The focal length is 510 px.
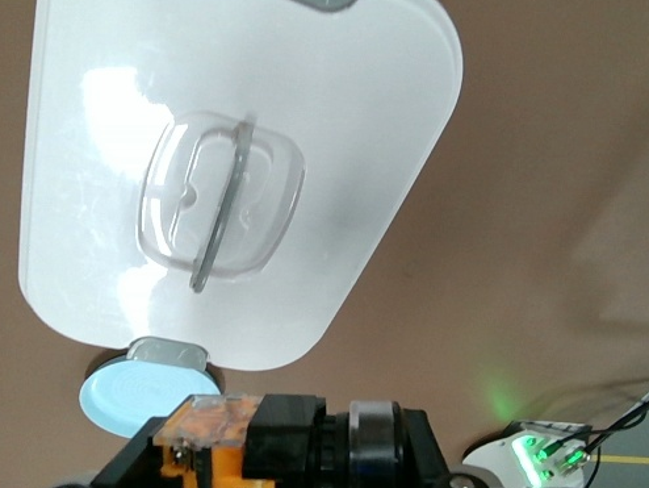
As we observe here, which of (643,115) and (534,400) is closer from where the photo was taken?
(643,115)

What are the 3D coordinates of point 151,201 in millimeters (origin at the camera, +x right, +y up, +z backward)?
(-115, 28, -336)

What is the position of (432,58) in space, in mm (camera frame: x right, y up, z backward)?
(62, 106, -291)

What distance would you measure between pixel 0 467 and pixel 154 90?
79.7cm

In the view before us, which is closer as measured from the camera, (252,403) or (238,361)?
(252,403)

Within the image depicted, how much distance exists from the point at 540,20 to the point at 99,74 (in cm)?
36.6

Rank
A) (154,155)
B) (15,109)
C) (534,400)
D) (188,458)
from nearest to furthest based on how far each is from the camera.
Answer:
(188,458)
(154,155)
(15,109)
(534,400)

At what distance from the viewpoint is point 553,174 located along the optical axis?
548 mm

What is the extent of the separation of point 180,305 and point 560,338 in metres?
0.574

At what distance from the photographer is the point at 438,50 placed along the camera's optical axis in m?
0.289

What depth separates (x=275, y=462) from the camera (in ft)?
0.406

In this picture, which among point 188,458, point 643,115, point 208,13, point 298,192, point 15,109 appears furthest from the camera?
point 643,115

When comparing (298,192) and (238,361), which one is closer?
(298,192)

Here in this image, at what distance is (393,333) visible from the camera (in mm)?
686

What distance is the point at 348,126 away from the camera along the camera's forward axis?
31.6 cm

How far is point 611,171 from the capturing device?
21.82 inches

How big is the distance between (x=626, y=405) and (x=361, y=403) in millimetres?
932

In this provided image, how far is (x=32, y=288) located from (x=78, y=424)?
0.465m

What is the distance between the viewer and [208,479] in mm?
124

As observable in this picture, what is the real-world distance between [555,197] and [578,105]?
0.360ft

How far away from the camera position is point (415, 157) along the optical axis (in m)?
0.334

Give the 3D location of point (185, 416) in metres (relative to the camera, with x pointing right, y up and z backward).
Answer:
(-0.039, -0.049, -0.143)

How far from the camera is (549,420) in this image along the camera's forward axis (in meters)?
0.887
